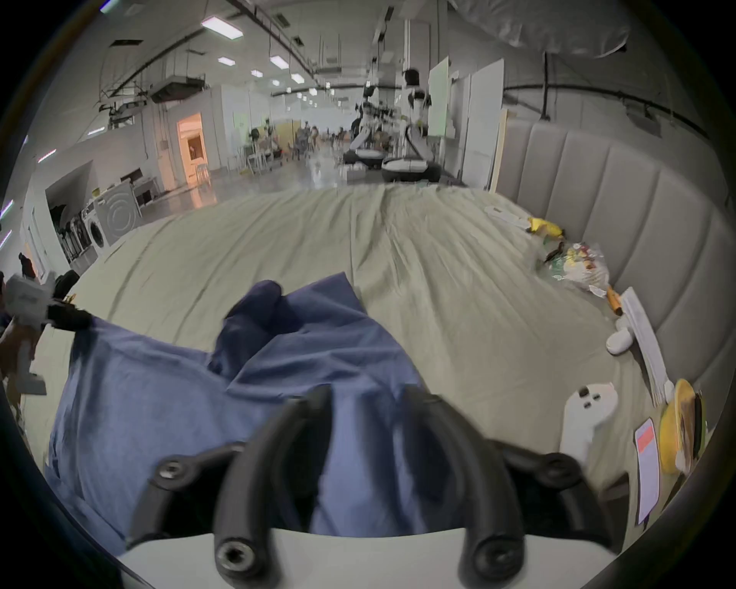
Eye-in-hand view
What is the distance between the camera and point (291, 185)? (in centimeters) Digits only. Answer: 288.6
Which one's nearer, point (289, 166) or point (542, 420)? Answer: point (542, 420)
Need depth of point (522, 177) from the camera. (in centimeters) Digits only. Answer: 55.8
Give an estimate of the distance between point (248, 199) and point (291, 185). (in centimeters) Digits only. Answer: 268.2
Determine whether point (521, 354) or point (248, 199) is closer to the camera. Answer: point (521, 354)
